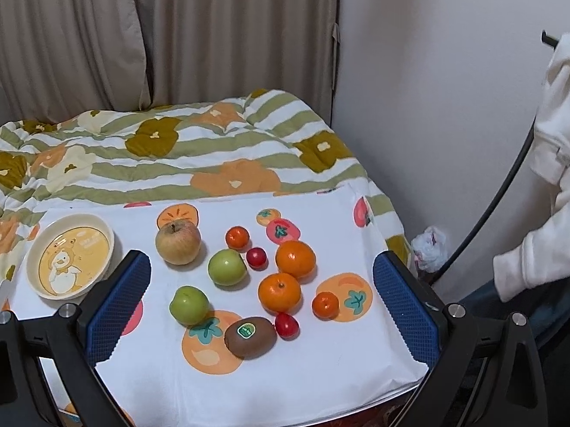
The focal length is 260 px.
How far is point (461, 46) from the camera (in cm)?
53.4
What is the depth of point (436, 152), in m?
0.739
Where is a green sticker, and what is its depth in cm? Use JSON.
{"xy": [245, 329], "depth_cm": 27.6}
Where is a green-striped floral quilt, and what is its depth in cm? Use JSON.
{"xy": [260, 142], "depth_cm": 96.8}
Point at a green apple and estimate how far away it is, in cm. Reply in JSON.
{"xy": [188, 306], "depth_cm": 29.4}
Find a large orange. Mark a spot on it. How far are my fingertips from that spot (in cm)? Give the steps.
Where the fingertips would meet: pixel (261, 250), depth ~ 12.9 cm
Large orange: pixel (296, 259), depth ~ 35.6 cm
Ahead = object depth - fingertip depth = 35.6 - 12.9 = 22.7 cm
Right of the fingertips ~ 5.1 cm
Down from the fingertips ~ 7.9 cm
Total distance = sqrt(ahead**2 + right**2 + down**2) = sqrt(22.7**2 + 5.1**2 + 7.9**2) = 24.6 cm
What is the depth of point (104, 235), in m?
0.420
